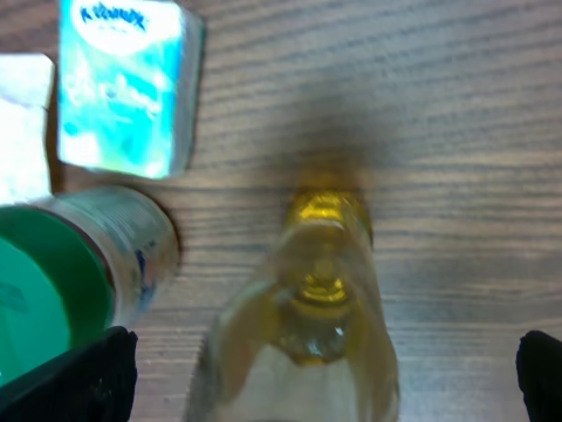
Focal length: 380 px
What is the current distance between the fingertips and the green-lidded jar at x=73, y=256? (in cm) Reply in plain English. I'd put it at 9.8 cm.
